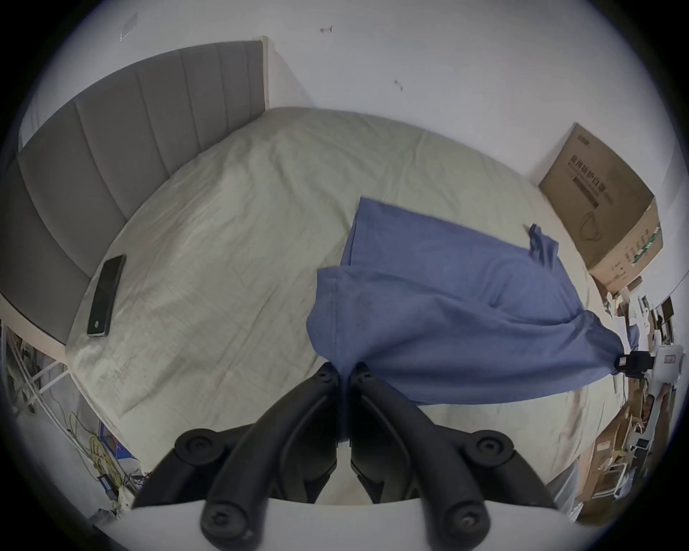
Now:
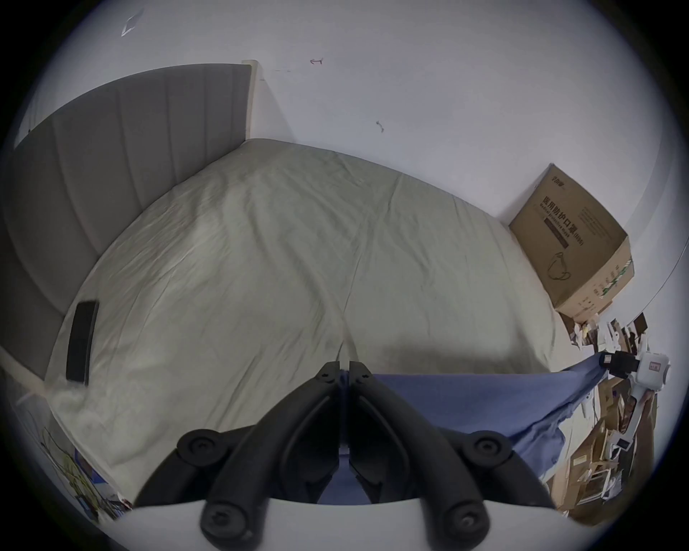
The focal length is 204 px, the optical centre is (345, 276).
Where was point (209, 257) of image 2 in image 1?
[236, 200]
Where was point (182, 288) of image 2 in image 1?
[209, 227]
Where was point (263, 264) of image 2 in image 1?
[290, 200]
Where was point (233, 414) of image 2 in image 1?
[254, 340]
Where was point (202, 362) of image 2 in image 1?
[225, 289]
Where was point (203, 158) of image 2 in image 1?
[225, 126]
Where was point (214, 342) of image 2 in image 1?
[238, 269]
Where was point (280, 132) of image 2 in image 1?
[299, 98]
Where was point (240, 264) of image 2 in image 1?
[267, 202]
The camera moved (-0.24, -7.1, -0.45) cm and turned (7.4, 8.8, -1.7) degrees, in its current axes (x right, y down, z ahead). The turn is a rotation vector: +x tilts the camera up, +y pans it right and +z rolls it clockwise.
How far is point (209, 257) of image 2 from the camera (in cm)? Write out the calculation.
Match in image 1: (236, 200)
Lens distortion: too large to triangulate
Depth ≈ 30.2 cm
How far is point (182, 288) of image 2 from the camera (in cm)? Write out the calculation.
Match in image 1: (209, 227)
Lens distortion: too large to triangulate
Depth ≈ 25.4 cm
